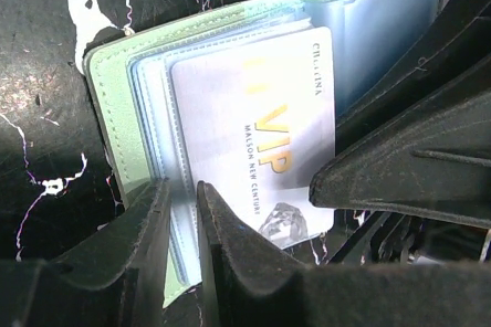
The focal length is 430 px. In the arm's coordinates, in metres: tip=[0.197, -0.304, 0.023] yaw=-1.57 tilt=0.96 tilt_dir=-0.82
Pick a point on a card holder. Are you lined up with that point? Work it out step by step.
Card holder: pixel (377, 13)
Where the gripper would land if it went straight down: (181, 192)
Gap right in the picture ≈ 0.068 m
Gap up in the picture ≈ 0.060 m
Picture right, in the arm's axes = (cos(yaw), sin(yaw)) = (cos(-1.57), sin(-1.57)) = (0.001, -1.000)
Picture up, in the arm's axes = (-sin(yaw), cos(yaw)) = (1.000, 0.001)
Move = gap right × picture right + gap up × picture up = 0.068 × (0.001, -1.000) + 0.060 × (1.000, 0.001) = (0.060, -0.068) m
Target = tip + move = (0.197, -0.304) + (0.060, -0.068) = (0.257, -0.372) m
Distance to move = √(0.060² + (-0.068)²) = 0.091 m
Lined up (within 0.02 m)? 0.091 ≥ 0.02, so no
